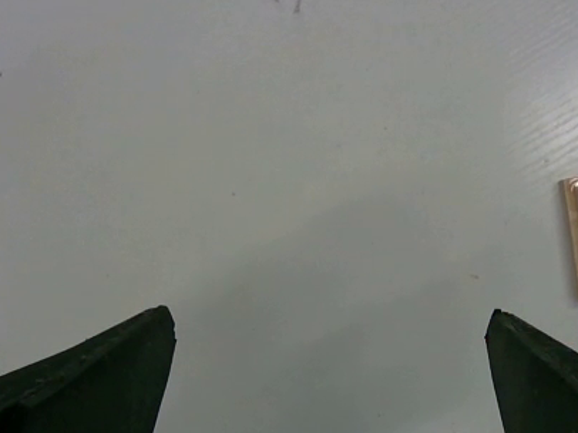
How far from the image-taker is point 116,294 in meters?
0.37

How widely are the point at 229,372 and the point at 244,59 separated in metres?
0.19

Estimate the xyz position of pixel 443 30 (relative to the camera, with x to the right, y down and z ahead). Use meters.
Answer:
(0.082, -0.098, 0.293)

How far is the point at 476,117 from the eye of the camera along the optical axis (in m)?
0.29

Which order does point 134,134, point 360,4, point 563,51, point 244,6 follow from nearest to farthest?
point 563,51, point 360,4, point 244,6, point 134,134

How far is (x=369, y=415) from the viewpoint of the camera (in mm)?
321

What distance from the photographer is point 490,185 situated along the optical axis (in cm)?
29.0

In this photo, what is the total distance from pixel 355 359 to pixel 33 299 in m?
0.22

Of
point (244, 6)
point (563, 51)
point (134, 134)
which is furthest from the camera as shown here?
point (134, 134)

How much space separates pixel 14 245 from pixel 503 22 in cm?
33.7

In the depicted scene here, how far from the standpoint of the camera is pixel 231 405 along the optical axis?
1.150ft

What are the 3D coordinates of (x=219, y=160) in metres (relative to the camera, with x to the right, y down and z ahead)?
(-0.040, -0.033, 0.341)

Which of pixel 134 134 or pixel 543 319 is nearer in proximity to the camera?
pixel 543 319

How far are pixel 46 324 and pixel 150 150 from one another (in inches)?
5.62

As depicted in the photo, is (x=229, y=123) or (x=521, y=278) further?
(x=229, y=123)

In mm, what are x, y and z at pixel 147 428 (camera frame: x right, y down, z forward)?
(-33, 50, 133)

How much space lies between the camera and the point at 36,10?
14.81 inches

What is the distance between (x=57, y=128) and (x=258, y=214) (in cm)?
14.6

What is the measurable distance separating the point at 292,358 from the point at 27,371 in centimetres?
24.2

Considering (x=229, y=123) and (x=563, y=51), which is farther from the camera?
(x=229, y=123)

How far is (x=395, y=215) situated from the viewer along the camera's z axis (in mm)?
308

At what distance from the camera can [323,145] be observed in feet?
1.05

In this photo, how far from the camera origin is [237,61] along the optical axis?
13.14 inches
